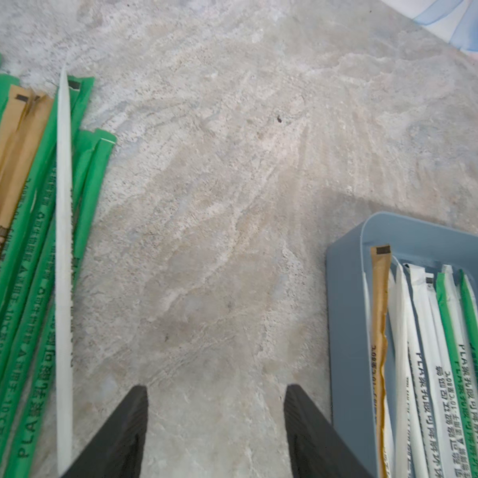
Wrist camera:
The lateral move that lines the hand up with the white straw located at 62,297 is 3.2 in left.
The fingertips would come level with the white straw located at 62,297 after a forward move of 1.9 in.
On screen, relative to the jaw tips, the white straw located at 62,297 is higher.
